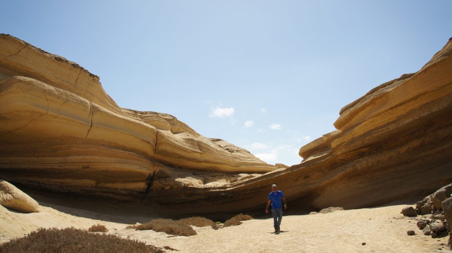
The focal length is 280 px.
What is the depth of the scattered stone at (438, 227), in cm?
495.7
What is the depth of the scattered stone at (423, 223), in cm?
551.6
